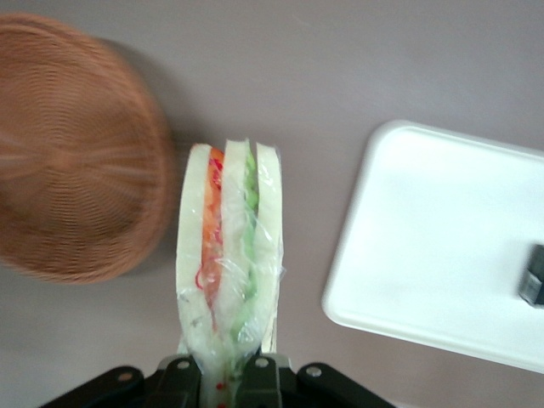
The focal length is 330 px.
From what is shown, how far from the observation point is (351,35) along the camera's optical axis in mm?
350

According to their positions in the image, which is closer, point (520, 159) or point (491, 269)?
point (520, 159)

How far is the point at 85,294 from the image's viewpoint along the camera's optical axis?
466 mm

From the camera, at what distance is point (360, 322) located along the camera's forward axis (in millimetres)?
440

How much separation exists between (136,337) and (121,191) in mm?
225

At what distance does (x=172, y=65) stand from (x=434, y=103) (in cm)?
29.5

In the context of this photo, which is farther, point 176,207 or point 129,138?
point 176,207

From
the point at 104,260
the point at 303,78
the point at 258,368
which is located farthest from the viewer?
the point at 104,260

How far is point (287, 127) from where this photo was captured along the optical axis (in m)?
0.38

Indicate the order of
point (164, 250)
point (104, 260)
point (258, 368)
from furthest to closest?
point (164, 250)
point (104, 260)
point (258, 368)

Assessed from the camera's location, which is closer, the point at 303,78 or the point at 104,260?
the point at 303,78

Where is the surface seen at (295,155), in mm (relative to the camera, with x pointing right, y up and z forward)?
(25, 62, 389)

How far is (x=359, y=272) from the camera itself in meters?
0.42

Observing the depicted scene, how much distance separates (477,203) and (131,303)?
0.47 metres

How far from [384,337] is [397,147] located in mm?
254

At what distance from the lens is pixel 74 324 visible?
48.2 cm

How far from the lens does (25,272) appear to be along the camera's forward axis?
396 millimetres

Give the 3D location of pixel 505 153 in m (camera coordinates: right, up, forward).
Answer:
(0.259, 0.062, 0.367)

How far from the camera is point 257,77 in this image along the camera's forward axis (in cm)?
36.9

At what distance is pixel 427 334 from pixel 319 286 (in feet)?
0.52

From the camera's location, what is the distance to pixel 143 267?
1.462ft

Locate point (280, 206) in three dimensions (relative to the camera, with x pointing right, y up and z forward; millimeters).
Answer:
(2, 1, 139)

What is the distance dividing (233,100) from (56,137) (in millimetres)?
215
